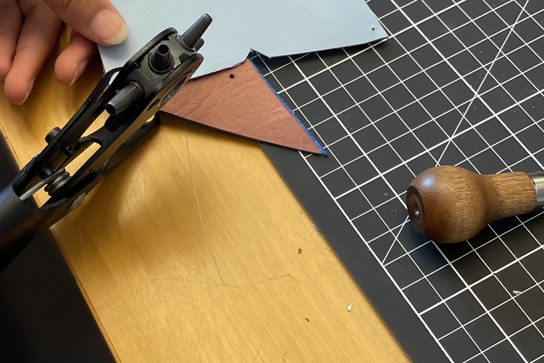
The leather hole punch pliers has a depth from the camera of 18.4 in.
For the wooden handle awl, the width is 1.1 in.
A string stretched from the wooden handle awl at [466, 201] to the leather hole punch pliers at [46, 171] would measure 6.7 in.
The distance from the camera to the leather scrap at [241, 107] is 20.1 in.
